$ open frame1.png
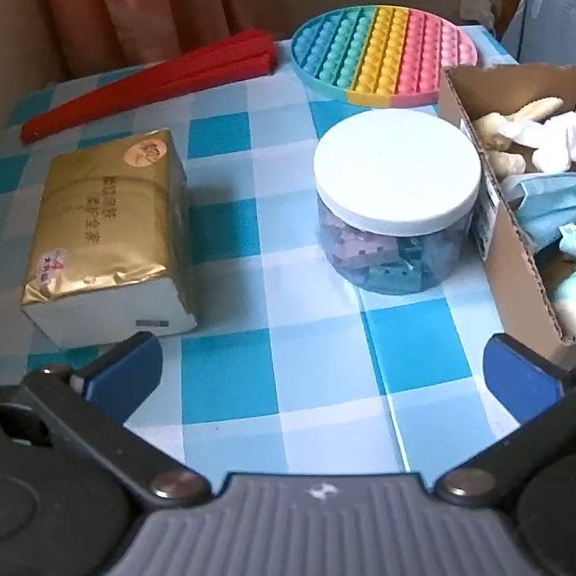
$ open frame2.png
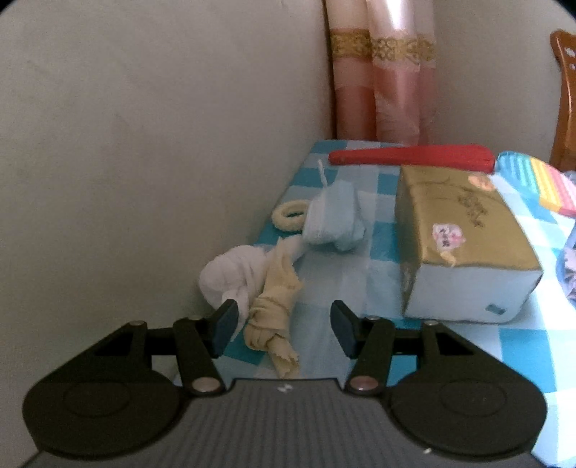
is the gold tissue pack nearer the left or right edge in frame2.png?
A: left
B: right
B: right
